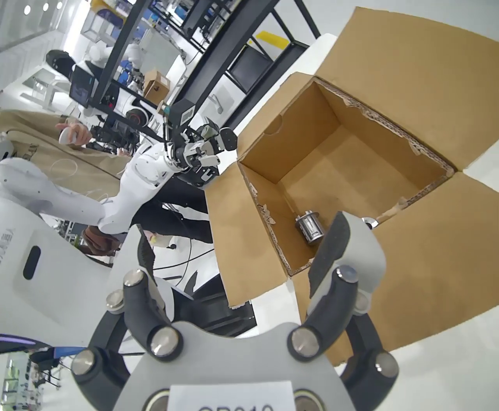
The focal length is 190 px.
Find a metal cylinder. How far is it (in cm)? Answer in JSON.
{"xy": [309, 224], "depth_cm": 39.3}
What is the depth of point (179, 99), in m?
1.034
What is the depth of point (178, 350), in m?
0.060
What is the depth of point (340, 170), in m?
0.425
